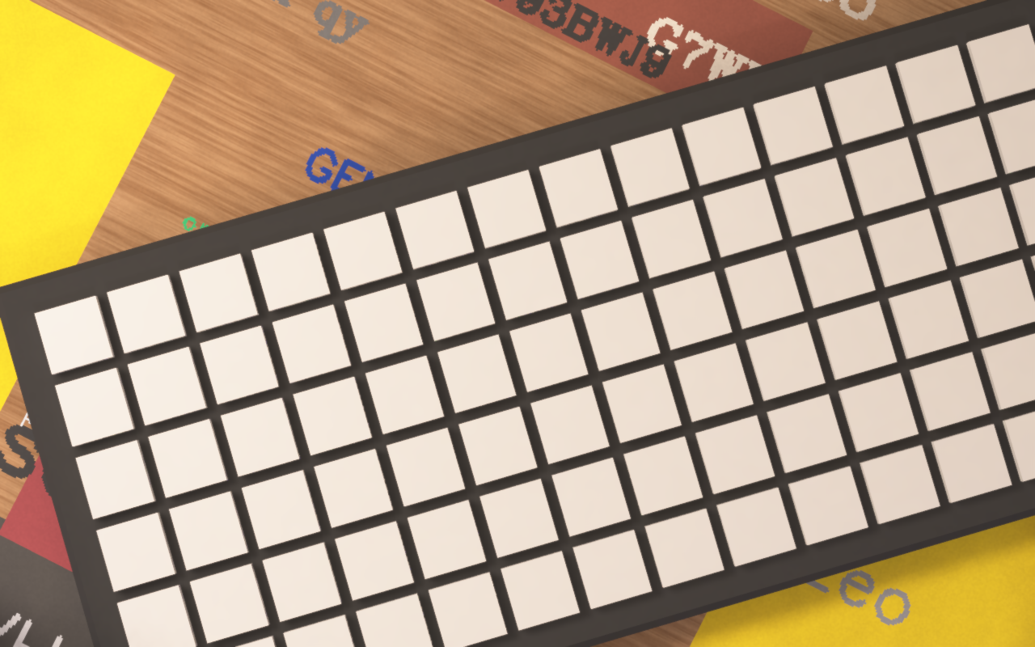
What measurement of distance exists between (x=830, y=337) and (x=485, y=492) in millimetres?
96

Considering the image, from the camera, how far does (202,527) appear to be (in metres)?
0.616

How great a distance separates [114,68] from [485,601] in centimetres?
16.9

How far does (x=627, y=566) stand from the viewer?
617 millimetres

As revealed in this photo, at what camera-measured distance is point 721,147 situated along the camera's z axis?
0.622 meters

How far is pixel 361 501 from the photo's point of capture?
0.617 m

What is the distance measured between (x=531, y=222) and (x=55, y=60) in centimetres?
13.2

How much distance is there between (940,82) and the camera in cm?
62.3

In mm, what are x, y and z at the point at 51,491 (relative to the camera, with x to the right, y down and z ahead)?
(-118, 43, 621)

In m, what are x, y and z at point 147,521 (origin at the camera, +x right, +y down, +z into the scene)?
(-0.093, 0.050, 0.616)

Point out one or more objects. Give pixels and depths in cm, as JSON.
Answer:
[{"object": "keyboard", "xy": [565, 366], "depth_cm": 61.9}]

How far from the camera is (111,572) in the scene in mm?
616

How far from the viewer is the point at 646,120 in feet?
2.050

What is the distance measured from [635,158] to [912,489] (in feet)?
0.358

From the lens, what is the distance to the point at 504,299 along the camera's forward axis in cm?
61.9
